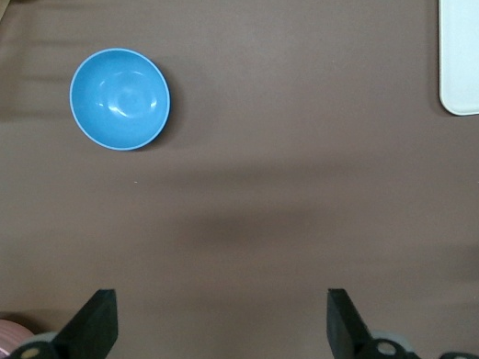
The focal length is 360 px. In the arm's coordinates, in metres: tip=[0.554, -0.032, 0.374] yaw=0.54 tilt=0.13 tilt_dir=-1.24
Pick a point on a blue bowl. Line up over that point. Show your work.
Blue bowl: pixel (120, 99)
Spot straight below the gripper: (245, 150)
Gap right in the picture: about -0.179 m
Gap up in the picture: about 0.079 m
Picture right, in the arm's axes = (cos(yaw), sin(yaw)) = (cos(0.54), sin(0.54)) = (0.858, 0.514)
Picture up, in the arm's axes = (-sin(yaw), cos(yaw)) = (-0.514, 0.858)
Move = gap right * picture right + gap up * picture up = -0.179 * (0.858, 0.514) + 0.079 * (-0.514, 0.858) = (-0.194, -0.024) m
Target = tip + move = (0.554, -0.032) + (-0.194, -0.024) = (0.360, -0.056) m
Length of the move = sqrt((-0.194)^2 + (-0.024)^2) = 0.195 m
Lined up before the move (within 0.02 m)? 0.195 >= 0.02, so no
